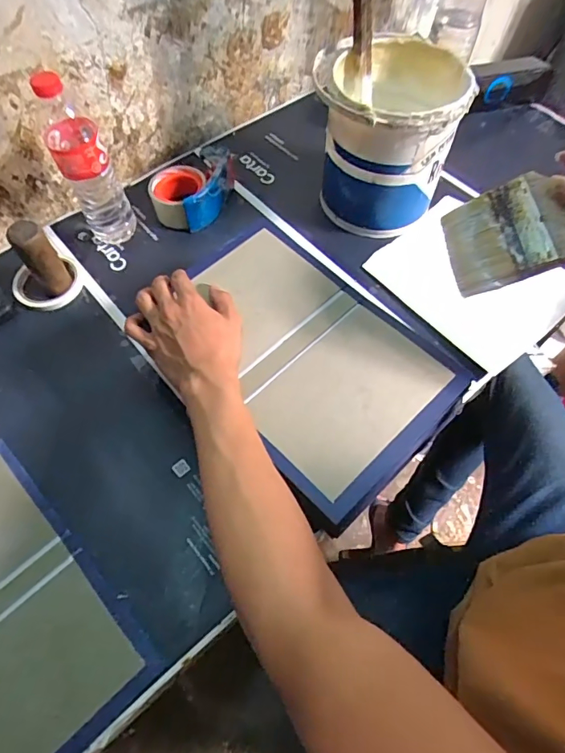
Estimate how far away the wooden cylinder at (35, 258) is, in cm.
60.2
